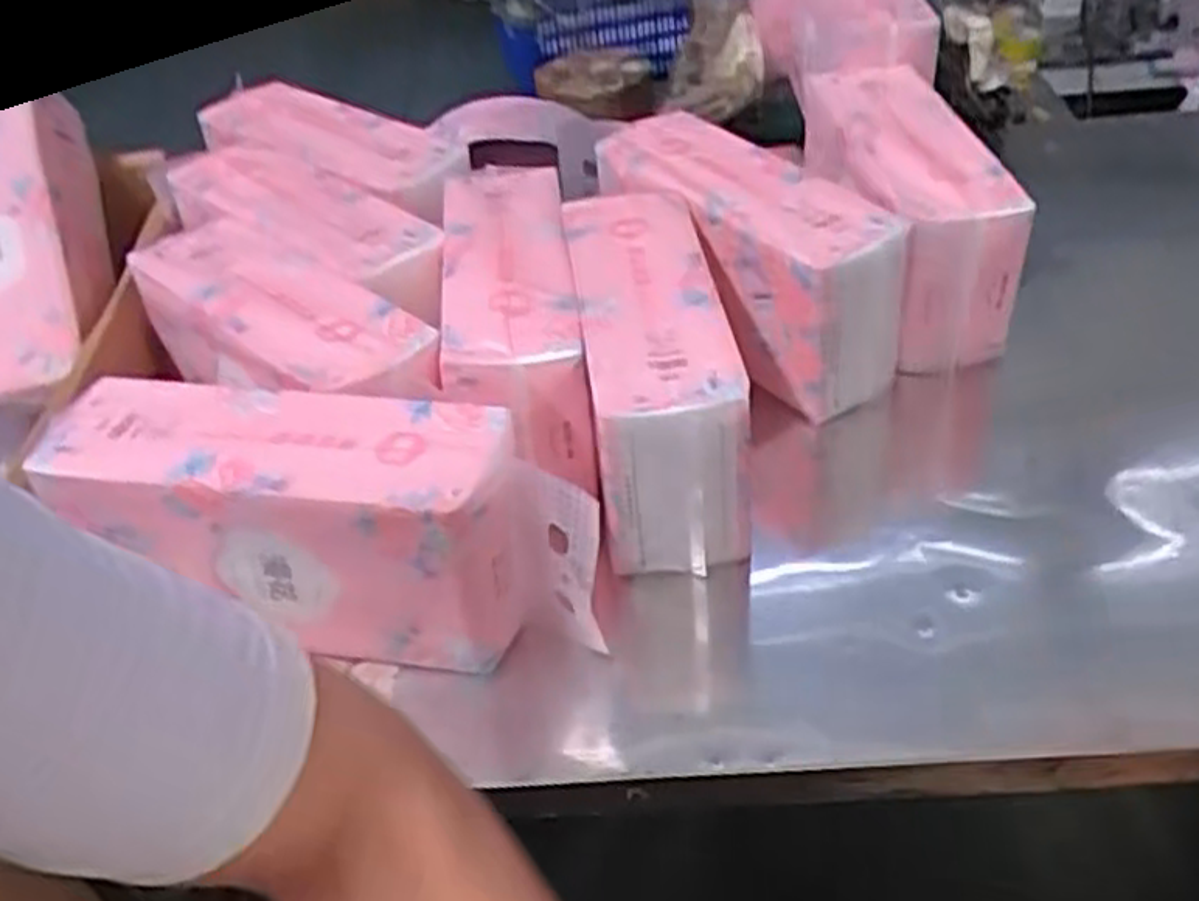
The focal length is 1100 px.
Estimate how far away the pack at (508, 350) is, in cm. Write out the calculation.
Endpoints: (503, 167), (544, 469)
Real size: about 20.5 cm
Apparent size = sqrt((544 - 503)^2 + (469 - 167)^2) = 305 px
Distance from the camera = focal length * real size / apparent size = 1100 * 20.5 / 305 = 73.9 cm
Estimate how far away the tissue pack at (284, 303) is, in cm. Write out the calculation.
Endpoints: (144, 311), (436, 329)
Real size: about 18.6 cm
Apparent size = sqrt((436 - 144)^2 + (329 - 311)^2) = 293 px
Distance from the camera = focal length * real size / apparent size = 1100 * 18.6 / 293 = 69.8 cm
